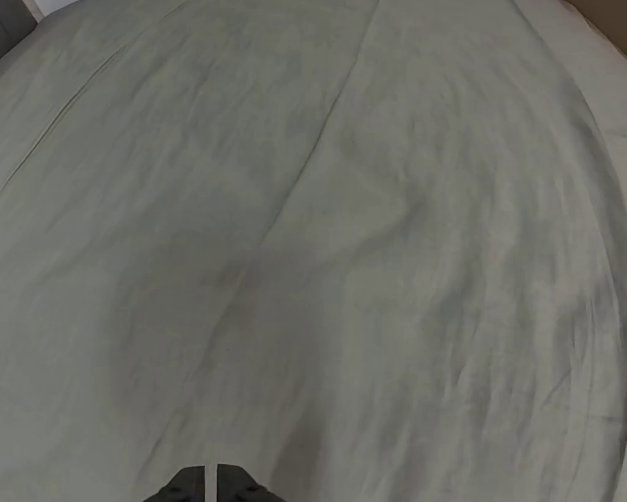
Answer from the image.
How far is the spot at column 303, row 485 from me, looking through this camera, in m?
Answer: The spot at column 303, row 485 sits about 0.118 m away.
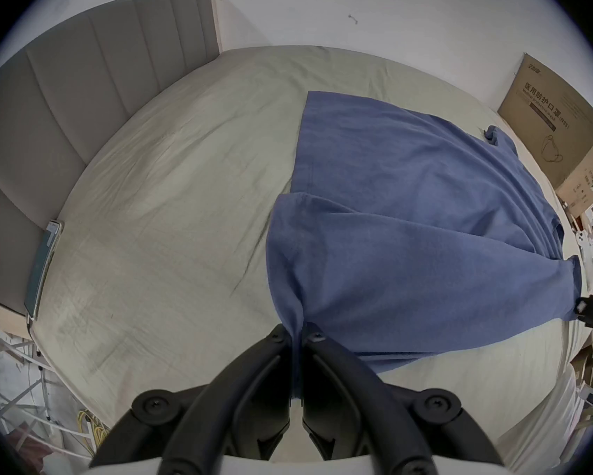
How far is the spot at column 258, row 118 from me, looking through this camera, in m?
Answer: The spot at column 258, row 118 sits about 0.247 m away.
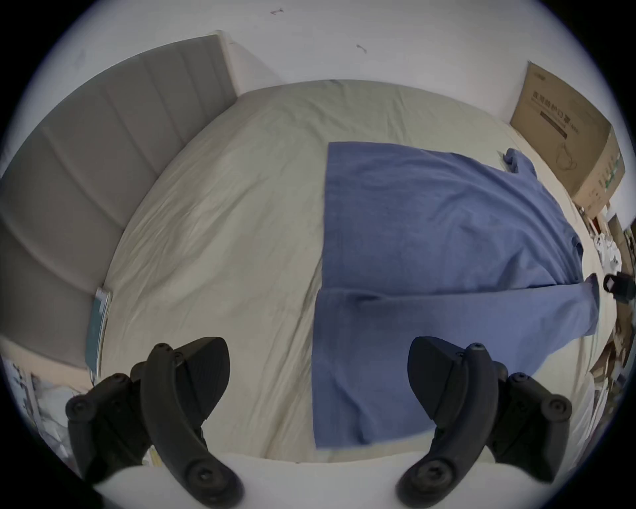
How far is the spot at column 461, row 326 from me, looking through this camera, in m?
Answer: The spot at column 461, row 326 sits about 0.153 m away.
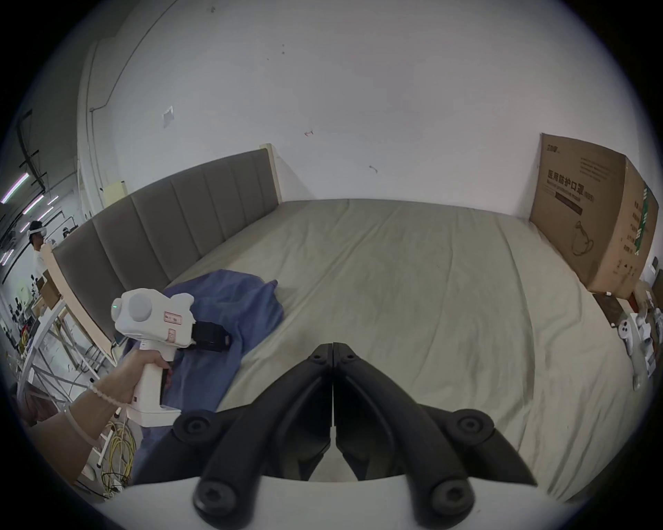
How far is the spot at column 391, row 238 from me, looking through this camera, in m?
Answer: The spot at column 391, row 238 sits about 0.607 m away.
